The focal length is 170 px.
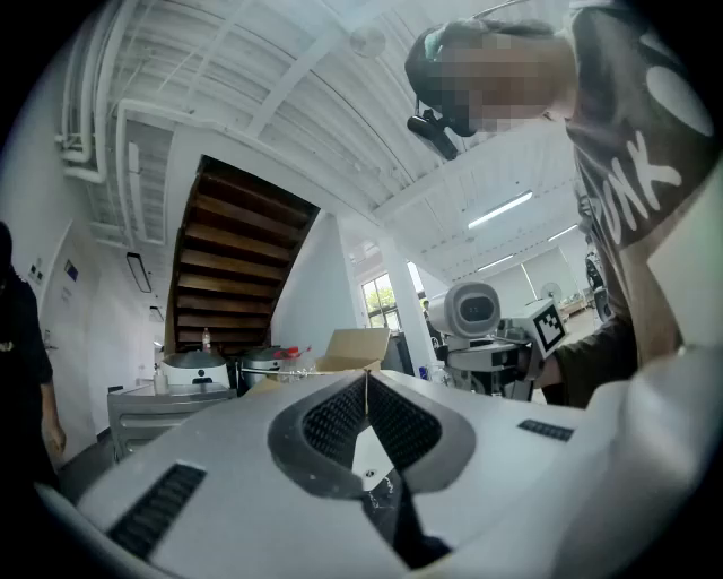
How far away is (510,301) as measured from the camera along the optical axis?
17.235 ft

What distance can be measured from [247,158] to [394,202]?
170.9 centimetres

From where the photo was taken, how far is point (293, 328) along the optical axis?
2098 millimetres

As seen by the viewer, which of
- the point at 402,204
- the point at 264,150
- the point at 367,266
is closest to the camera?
the point at 264,150

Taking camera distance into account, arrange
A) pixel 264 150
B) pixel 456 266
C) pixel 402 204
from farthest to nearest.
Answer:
1. pixel 456 266
2. pixel 402 204
3. pixel 264 150

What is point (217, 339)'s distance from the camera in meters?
1.925

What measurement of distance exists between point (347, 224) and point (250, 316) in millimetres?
1909

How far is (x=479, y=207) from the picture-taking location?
2.537 meters

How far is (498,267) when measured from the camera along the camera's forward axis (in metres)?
5.081

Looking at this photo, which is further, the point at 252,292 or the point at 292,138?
the point at 252,292

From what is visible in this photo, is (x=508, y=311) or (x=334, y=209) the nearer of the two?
(x=334, y=209)

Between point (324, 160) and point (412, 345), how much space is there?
2269 millimetres

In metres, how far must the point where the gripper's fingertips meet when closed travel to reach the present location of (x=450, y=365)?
0.218

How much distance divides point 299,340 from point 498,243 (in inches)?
218.55

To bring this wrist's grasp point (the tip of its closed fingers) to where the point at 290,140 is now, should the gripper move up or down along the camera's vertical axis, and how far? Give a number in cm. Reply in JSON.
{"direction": "up", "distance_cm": 134.8}

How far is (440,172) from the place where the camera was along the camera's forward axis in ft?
5.528

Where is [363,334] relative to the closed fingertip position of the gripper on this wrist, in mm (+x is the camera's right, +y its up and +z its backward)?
(-9, -320, -1251)

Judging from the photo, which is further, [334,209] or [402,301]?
[402,301]

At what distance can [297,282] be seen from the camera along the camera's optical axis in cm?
215.7

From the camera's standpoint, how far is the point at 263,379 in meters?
0.903

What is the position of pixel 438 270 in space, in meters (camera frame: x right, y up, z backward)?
(2.295, 0.536, -4.915)

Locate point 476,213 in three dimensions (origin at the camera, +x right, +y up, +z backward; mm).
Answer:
(2050, 1371, -2624)

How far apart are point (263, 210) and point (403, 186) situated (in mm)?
1679

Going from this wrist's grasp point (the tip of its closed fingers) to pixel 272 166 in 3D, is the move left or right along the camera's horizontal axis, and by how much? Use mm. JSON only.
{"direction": "left", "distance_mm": 756}

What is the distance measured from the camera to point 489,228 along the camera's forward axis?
3298mm

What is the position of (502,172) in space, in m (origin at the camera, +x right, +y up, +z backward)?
(2.062, 1.727, -1.817)

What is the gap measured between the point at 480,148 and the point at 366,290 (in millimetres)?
4185
